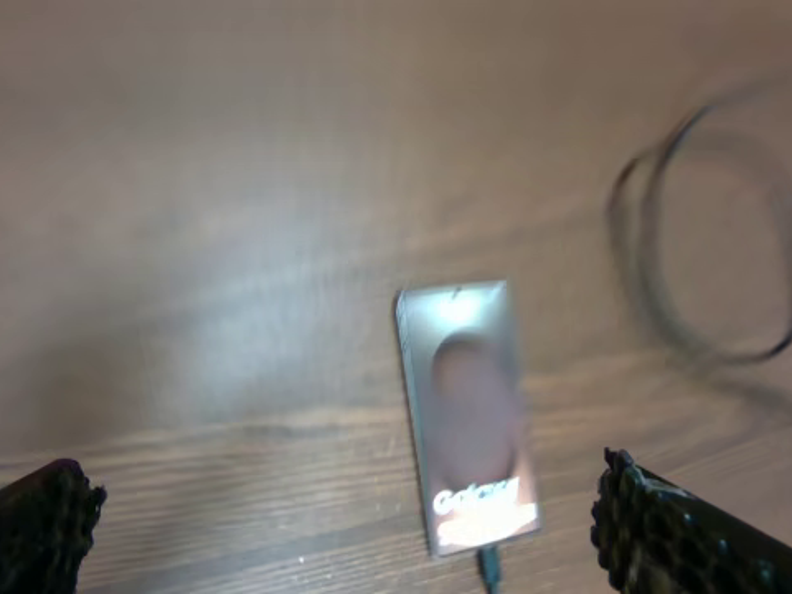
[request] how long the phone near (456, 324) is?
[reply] 162 mm
